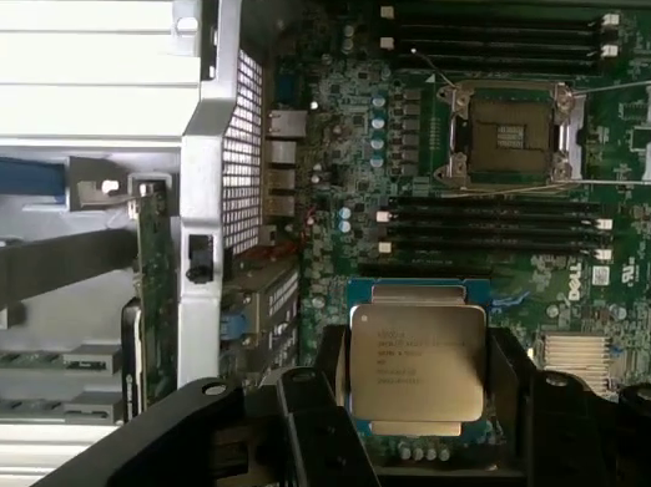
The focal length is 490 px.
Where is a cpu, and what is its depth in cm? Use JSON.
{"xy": [417, 363], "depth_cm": 14.0}
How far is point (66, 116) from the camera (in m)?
0.367
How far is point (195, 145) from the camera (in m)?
0.195
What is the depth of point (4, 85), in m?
0.368
